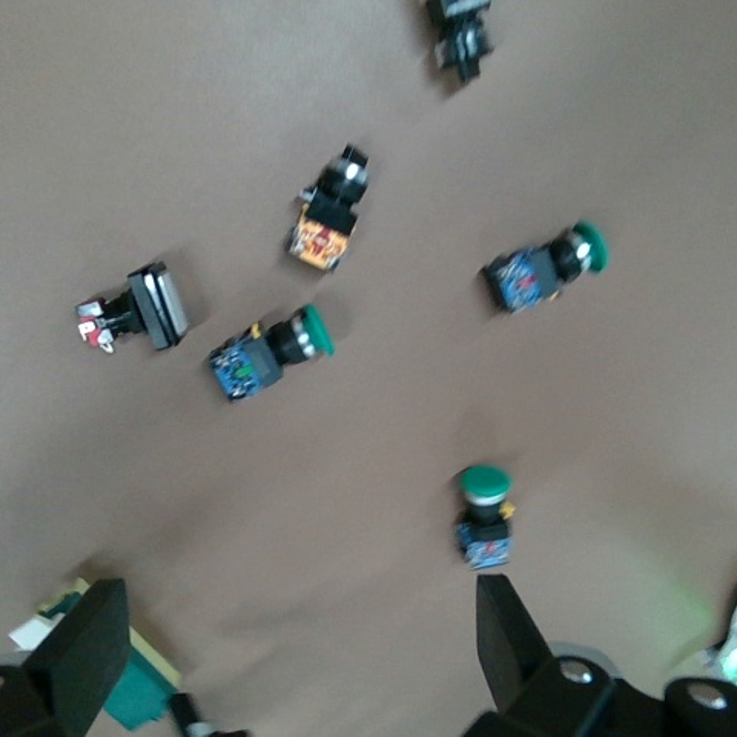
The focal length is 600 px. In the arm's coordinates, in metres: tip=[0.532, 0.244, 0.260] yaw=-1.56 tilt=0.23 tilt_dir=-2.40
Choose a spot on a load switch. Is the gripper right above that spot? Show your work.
Load switch: at (138, 699)
Spot straight below the gripper: (265, 362)
Gap right in the image ≈ -0.106 m
Gap up in the image ≈ -0.254 m
Image right, in the arm's axes = (cos(yaw), sin(yaw)) = (cos(-1.56), sin(-1.56)) = (0.011, -1.000)
Image up, in the arm's axes = (-sin(yaw), cos(yaw)) = (1.000, 0.011)
Move = gap right × image right + gap up × image up = -0.106 × (0.011, -1.000) + (-0.254) × (1.000, 0.011) = (-0.255, 0.103) m
Target = tip + move = (0.532, 0.244) + (-0.255, 0.103) = (0.277, 0.347) m
Length of the move = √((-0.255)² + 0.103²) = 0.275 m
Lined up (within 0.02 m)? 0.275 ≥ 0.02, so no
